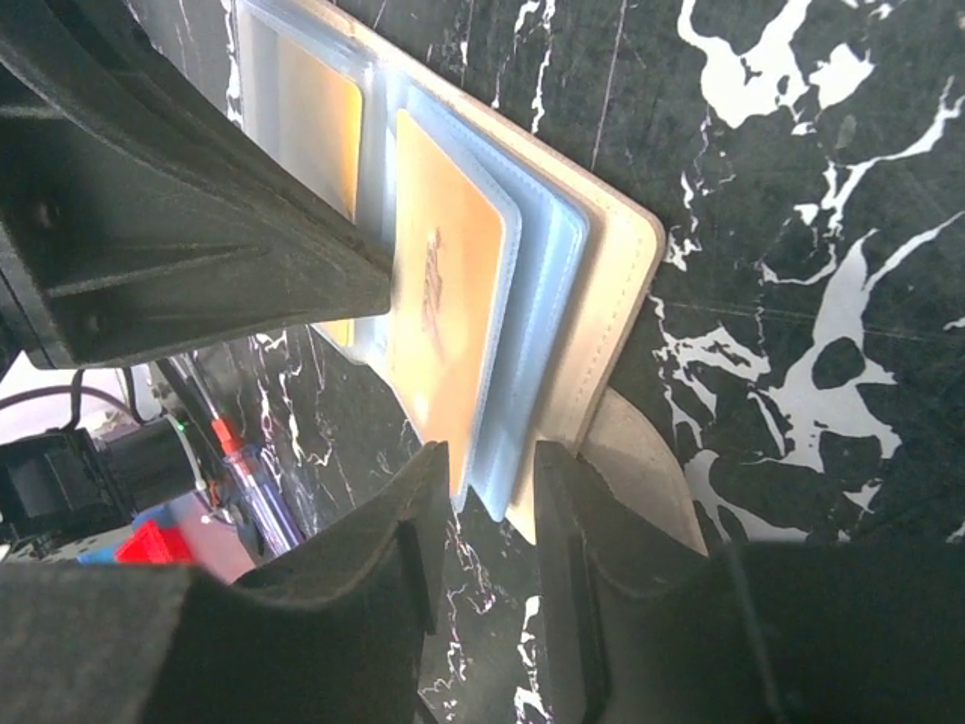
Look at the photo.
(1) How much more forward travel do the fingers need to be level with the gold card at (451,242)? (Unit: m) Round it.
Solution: 0.04
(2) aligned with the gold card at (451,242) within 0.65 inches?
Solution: nope
